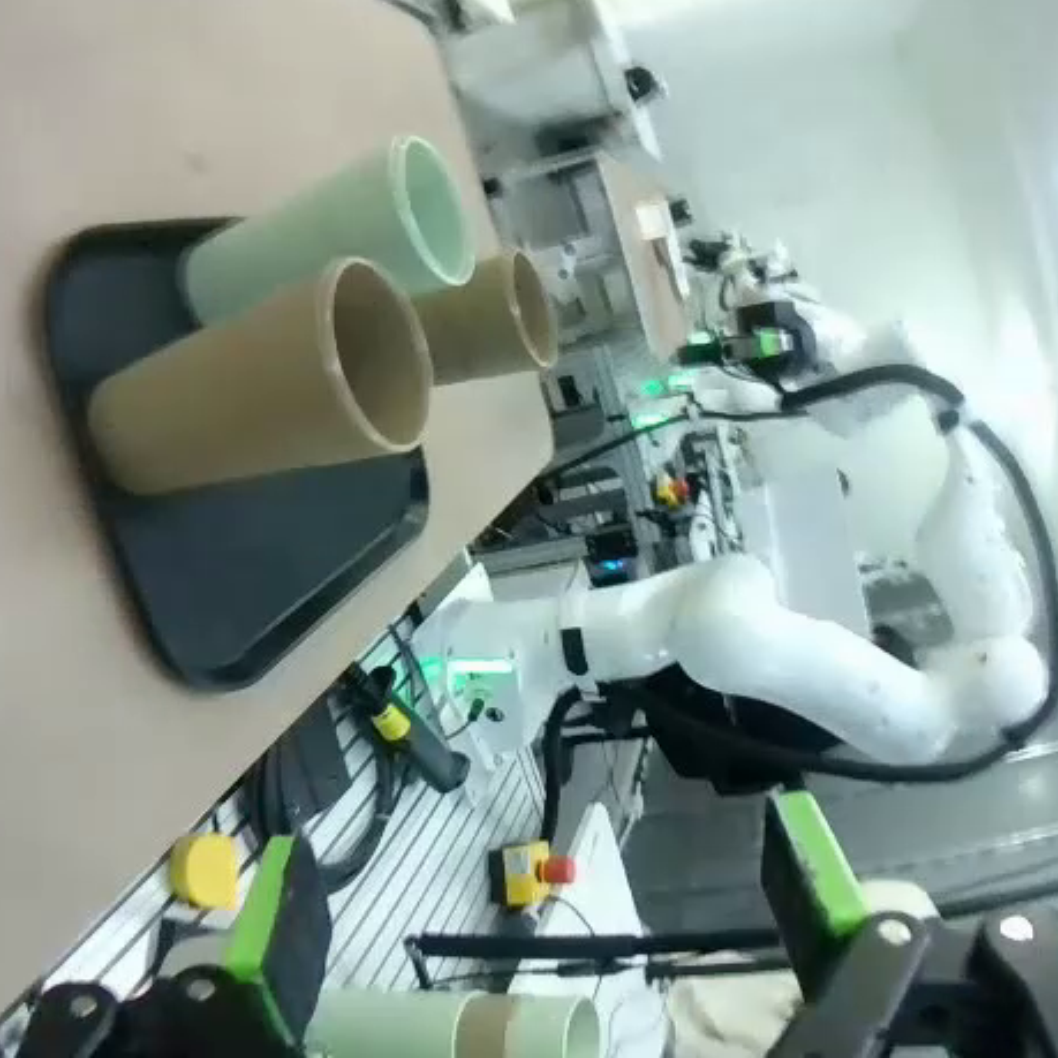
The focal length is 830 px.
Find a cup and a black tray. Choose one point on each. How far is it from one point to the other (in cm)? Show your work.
Cup: pixel (319, 379), depth ≈ 31.1 cm
Black tray: pixel (236, 568), depth ≈ 46.5 cm
Gap across the image ≈ 12.0 cm
Depth gap = 46.5 − 31.1 = 15.4 cm
Straight-line distance = √(gap across the image² + depth gap²) = √(12.0² + 15.4²) = 19.5 cm
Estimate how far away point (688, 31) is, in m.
3.521
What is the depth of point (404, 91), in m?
0.833
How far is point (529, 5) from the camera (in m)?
3.290
